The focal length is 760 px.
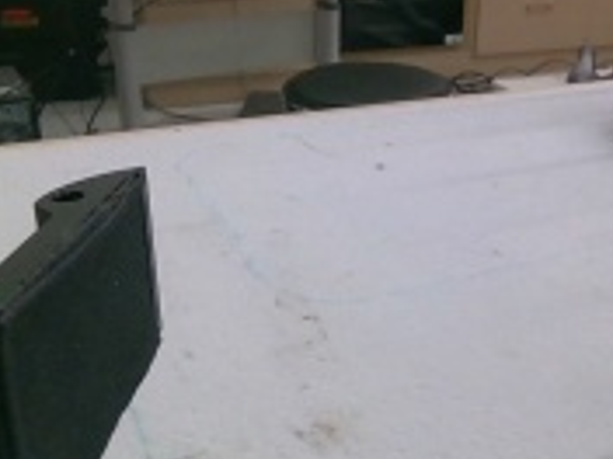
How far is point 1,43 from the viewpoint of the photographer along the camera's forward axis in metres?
2.40

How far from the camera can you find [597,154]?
0.39 metres

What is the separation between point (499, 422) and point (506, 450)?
0.036 feet

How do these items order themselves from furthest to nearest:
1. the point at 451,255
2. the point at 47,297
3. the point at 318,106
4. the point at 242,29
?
the point at 242,29 > the point at 318,106 > the point at 451,255 > the point at 47,297

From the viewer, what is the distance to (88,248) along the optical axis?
0.260ft

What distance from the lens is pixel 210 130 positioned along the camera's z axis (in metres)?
0.43

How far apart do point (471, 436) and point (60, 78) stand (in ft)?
8.19

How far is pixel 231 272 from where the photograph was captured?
11.14 inches

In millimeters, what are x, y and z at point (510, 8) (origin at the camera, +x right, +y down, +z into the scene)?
(816, -883, 2911)

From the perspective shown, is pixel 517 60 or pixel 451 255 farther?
pixel 517 60

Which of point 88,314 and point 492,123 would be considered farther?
point 492,123

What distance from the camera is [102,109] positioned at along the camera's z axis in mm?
2476

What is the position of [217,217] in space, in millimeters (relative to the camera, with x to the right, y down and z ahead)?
(-37, -6, 327)

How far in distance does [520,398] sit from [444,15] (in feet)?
9.20

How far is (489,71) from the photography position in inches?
118.05

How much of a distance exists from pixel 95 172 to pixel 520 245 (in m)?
0.21

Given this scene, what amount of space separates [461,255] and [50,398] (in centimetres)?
23.4

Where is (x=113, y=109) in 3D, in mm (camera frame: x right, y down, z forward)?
(-616, -390, 2478)

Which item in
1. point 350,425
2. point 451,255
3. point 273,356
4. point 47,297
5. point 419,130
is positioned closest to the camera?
point 47,297

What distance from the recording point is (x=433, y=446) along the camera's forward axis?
0.20m

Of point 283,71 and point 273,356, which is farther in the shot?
point 283,71

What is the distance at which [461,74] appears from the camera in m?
2.94

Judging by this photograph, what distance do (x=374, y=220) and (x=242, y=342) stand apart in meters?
0.10
